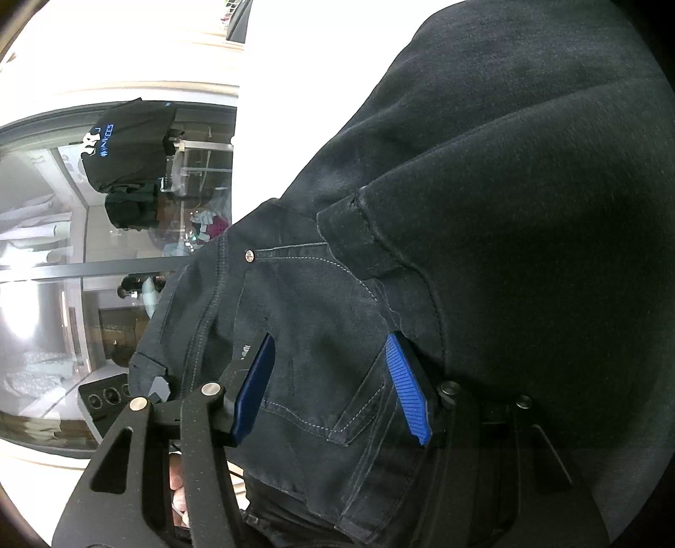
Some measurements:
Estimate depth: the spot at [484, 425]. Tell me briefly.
That's 71 mm.
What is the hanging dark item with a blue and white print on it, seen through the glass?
It is a black shirt.
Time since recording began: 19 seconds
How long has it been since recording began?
It has been 19 seconds since recording began.
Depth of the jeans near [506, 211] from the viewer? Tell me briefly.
It's roughly 72 mm from the lens.
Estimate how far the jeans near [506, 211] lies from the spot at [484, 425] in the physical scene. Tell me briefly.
Straight line: 74 mm.
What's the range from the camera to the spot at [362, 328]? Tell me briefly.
Depth: 158 mm.
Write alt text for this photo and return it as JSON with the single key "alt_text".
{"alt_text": "A gripper with blue-padded jaws over a black denim garment on a white surface, with a glass window to the side."}
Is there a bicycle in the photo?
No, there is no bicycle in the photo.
